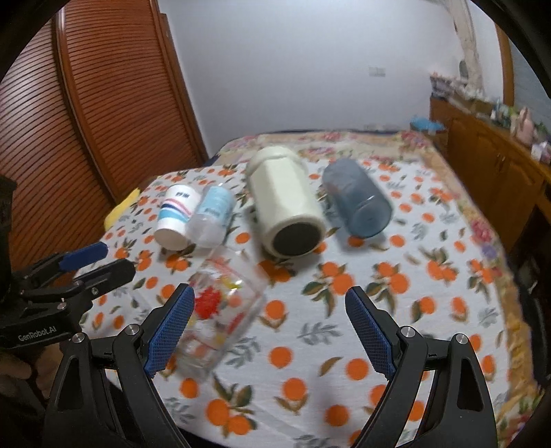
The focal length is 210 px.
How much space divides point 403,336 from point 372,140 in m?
1.307

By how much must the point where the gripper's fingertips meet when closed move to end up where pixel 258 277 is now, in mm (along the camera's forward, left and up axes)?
(62, 11, -8)

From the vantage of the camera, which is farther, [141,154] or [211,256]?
[141,154]

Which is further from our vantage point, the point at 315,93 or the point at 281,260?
the point at 315,93

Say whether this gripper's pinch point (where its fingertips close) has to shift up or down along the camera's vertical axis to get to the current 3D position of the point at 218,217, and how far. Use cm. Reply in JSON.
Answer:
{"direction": "up", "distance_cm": 5.0}

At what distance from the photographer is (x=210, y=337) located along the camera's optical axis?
0.490 ft

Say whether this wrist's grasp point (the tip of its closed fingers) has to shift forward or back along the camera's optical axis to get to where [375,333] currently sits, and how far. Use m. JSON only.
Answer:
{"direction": "back", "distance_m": 0.055}

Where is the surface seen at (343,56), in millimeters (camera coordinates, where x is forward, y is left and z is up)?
(1371, -671, 1565)

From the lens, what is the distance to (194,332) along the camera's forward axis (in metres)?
0.145

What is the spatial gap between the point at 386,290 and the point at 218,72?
90.99 inches

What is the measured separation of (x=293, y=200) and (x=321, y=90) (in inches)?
78.71

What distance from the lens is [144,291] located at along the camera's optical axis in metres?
0.239

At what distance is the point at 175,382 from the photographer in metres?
0.149

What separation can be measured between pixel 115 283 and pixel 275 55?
2153 millimetres

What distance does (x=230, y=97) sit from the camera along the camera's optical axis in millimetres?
1865

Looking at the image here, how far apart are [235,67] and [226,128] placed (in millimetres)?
717

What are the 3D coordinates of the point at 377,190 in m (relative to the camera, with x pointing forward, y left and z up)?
(0.218, -0.123, 0.044)

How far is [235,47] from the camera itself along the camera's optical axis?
146.5 centimetres

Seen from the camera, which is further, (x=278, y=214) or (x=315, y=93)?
(x=315, y=93)

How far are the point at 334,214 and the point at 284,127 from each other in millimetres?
2025

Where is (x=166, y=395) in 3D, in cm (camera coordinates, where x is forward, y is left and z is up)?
(13.8, 10.0, -16.1)

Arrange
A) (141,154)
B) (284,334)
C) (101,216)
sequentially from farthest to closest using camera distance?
(141,154) → (101,216) → (284,334)

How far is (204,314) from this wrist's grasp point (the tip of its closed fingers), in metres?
0.065

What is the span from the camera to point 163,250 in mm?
294

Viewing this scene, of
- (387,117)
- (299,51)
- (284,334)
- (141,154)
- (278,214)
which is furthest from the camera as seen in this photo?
(387,117)

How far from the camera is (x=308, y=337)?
0.563ft

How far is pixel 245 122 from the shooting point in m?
2.060
